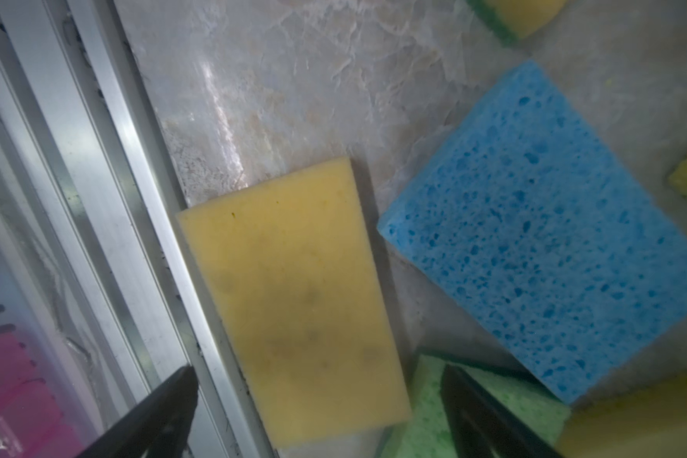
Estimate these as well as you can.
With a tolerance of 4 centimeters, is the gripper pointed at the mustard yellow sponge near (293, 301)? Yes
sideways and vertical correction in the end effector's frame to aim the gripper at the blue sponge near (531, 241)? The sideways and vertical offset from the gripper's axis to the blue sponge near (531, 241) is 8.7 centimeters right and 3.6 centimeters up.
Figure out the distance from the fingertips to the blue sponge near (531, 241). Measured from the fingertips, the blue sponge near (531, 241) is 10.0 centimeters away.
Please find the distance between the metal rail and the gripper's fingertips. The straight-line distance between the gripper tips and the metal rail is 10.5 centimeters.
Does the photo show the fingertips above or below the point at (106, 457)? The fingertips appear above the point at (106, 457) in the photo.
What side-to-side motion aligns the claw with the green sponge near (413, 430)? To line the gripper up with the green sponge near (413, 430), it needs to move 4.5 centimeters right.
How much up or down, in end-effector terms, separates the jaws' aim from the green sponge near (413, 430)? Relative to where the jaws point in the wrist view, the green sponge near (413, 430) is 5.3 centimeters down.
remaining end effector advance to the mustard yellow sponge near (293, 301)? Depth-wise, along the approach, the mustard yellow sponge near (293, 301) lies in front of the fingers by 2.8 centimeters.
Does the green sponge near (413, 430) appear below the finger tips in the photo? Yes.
